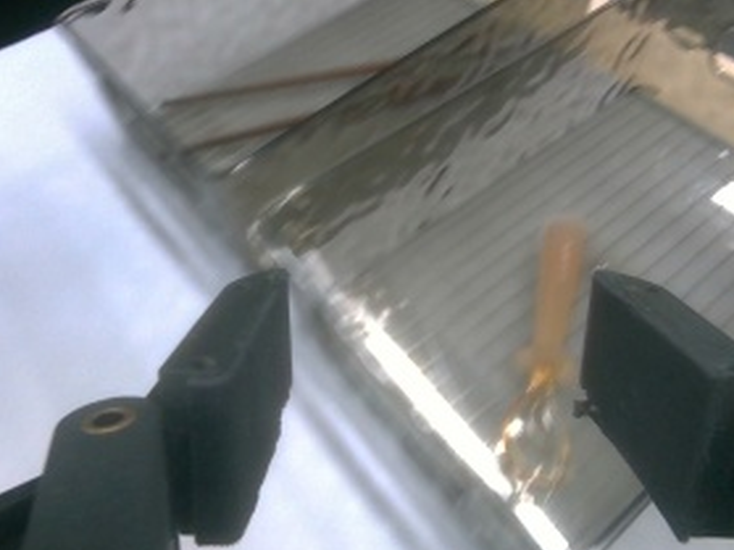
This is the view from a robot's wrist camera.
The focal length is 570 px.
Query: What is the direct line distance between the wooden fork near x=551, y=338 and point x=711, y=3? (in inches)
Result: About 7.6 in
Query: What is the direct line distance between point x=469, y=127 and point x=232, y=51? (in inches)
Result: About 7.5 in
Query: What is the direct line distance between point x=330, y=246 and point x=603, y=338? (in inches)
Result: About 6.8 in
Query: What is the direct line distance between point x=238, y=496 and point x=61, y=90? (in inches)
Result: About 15.6 in
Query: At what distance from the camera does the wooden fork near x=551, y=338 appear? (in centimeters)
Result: About 25.0 cm
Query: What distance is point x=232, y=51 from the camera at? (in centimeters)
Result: About 37.2 cm
